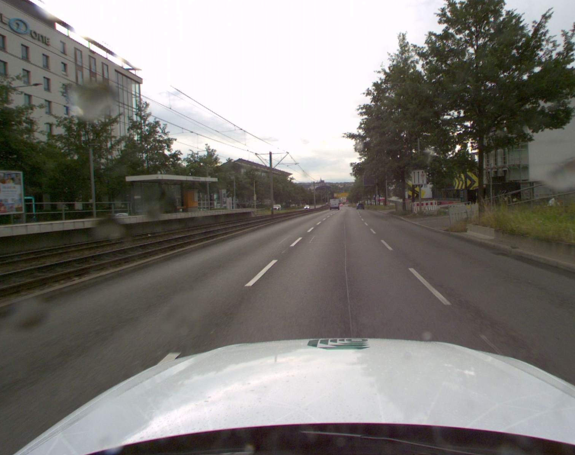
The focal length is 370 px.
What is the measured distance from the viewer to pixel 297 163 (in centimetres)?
4150

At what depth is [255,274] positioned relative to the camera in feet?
26.4

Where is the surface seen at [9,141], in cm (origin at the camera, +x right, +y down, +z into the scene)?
(-1881, -597, 2765)

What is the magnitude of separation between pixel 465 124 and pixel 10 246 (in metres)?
19.7

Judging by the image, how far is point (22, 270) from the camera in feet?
33.9

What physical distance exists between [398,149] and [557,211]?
28.3 metres

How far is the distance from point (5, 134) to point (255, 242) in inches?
926

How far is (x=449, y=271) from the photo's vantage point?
7.43 metres

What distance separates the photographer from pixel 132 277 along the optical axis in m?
8.14

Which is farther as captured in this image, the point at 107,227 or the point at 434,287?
the point at 107,227

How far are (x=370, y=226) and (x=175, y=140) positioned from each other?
3681 cm

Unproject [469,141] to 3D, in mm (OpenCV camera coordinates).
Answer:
(9935, -4576, 18690)

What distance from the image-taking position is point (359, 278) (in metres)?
7.23

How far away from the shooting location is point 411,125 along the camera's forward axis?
15.7 metres

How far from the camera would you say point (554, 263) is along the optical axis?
7763 mm

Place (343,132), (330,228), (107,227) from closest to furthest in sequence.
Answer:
(330,228) → (107,227) → (343,132)

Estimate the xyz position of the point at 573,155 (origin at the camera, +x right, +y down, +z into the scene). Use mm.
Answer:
(25791, -6256, 29941)

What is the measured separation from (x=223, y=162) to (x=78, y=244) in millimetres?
65001

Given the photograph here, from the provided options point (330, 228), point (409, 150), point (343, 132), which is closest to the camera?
point (330, 228)

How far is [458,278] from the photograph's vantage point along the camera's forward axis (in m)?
6.80

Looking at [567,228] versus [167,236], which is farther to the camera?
[167,236]

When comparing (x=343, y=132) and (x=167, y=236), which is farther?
(x=343, y=132)

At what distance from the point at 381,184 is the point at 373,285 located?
5911 centimetres
